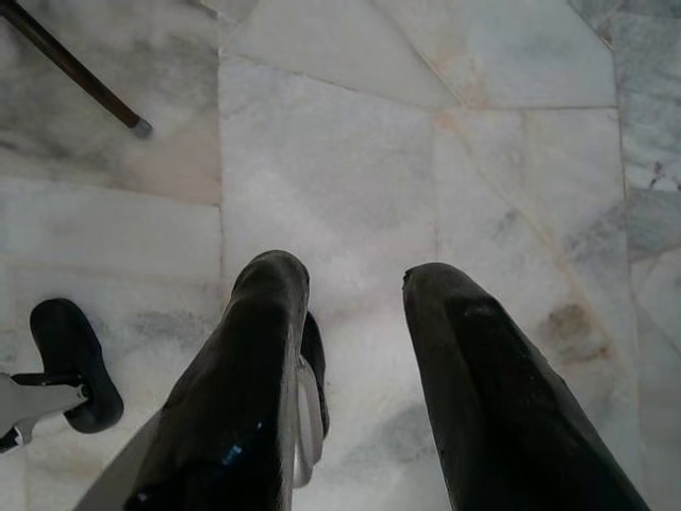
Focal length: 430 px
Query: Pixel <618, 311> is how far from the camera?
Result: 65.1cm
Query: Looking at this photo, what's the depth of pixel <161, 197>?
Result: 59.6cm
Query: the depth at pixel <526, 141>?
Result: 64.3cm
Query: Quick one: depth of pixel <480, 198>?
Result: 64.3cm
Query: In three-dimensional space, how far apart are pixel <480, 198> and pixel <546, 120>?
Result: 16.0cm
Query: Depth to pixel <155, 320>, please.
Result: 59.3cm
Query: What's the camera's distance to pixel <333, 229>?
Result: 62.3cm
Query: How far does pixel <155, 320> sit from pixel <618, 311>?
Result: 69.5cm
